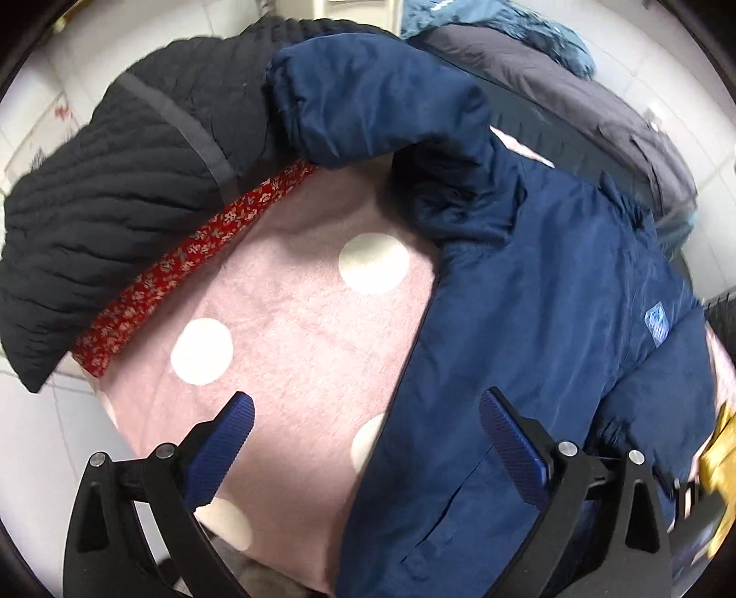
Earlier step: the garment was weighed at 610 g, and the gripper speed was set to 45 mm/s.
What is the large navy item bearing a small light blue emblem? A jacket
Depth reading at the navy padded jacket at x=552, y=331? 22.9 cm.
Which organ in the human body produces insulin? The pancreas
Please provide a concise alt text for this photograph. A gripper is held above a navy jacket spread over pink fabric with pale polka dots.
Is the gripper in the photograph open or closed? Open
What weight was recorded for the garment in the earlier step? 610 g
farther from camera: the point at x=322, y=244 than the point at x=480, y=444? (Y/N) Y.
